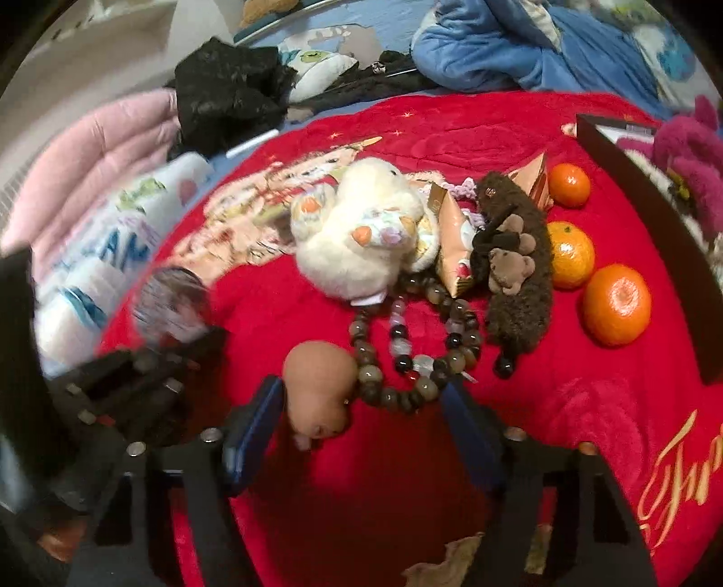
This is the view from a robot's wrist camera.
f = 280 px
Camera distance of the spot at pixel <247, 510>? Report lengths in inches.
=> 3.9 inches
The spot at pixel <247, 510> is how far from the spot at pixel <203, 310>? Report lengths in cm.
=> 12.2 centimeters
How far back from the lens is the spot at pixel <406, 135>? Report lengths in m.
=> 0.340 meters
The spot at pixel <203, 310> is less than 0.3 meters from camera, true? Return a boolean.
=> true
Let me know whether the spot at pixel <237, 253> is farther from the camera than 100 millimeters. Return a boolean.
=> true
